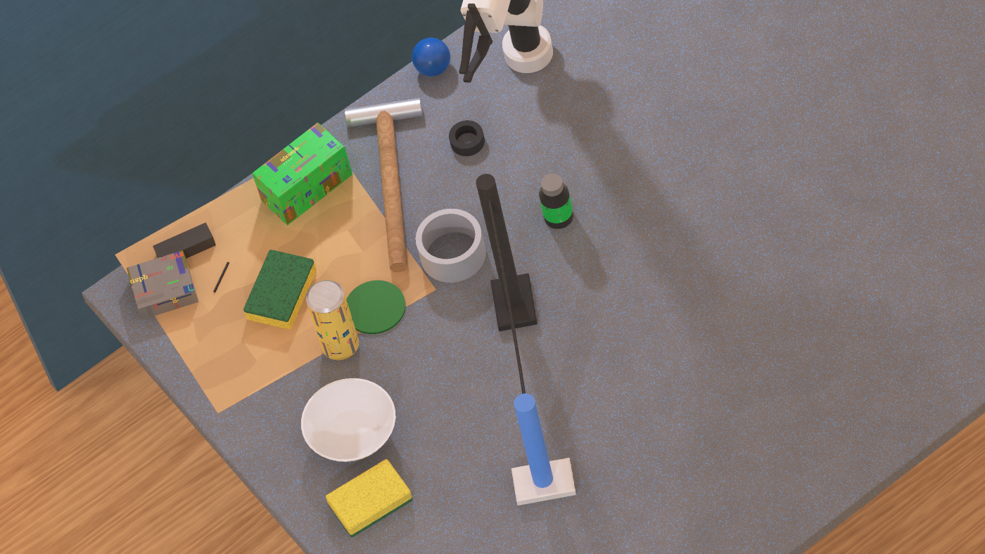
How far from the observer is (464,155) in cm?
503.7

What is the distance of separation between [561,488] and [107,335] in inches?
50.72

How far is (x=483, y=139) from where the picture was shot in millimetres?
5040

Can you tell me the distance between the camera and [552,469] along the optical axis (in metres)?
4.724

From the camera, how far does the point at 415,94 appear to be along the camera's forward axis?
5110 millimetres

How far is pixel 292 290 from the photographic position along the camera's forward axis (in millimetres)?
4921

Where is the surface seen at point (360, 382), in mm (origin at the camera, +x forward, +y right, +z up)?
(4814, -182, -145)

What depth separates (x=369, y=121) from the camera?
5076 millimetres

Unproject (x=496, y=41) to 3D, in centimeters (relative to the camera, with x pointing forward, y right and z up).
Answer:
(514.3, 0.6, 34.7)

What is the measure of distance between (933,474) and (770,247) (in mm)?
746

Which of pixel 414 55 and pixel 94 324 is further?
pixel 94 324

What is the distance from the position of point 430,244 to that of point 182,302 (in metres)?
0.361

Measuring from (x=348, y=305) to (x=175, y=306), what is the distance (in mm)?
249

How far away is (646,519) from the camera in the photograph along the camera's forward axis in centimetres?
468.1

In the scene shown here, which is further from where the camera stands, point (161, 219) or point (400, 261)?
point (161, 219)

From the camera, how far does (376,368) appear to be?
4.865m
